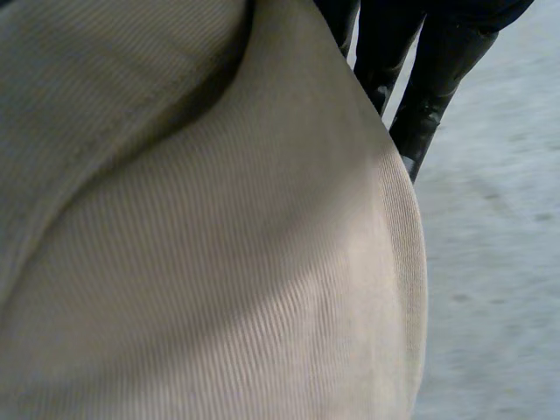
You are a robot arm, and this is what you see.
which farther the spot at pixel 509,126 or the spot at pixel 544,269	The spot at pixel 509,126.
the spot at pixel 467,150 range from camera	0.492 m.
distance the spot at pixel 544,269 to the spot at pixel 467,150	0.181 m.
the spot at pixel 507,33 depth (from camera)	0.551 m.
